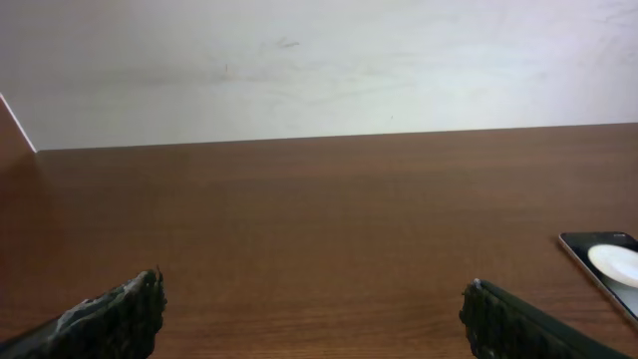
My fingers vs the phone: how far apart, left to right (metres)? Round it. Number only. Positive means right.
0.27
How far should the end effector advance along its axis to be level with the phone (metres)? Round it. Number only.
0.15
